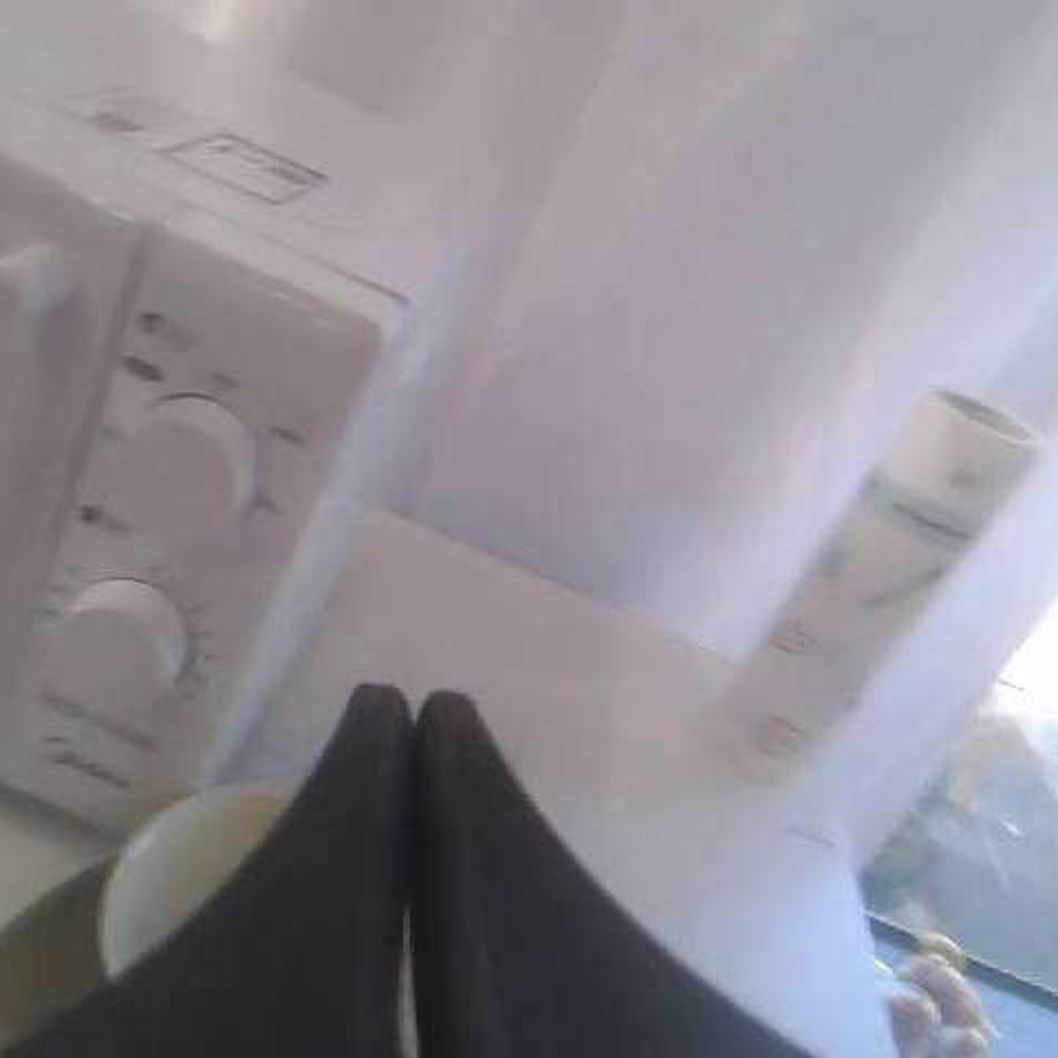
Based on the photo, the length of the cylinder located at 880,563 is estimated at 0.261 m.
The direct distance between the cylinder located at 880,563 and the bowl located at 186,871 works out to 0.410 m.
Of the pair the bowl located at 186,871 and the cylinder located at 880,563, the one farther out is the cylinder.
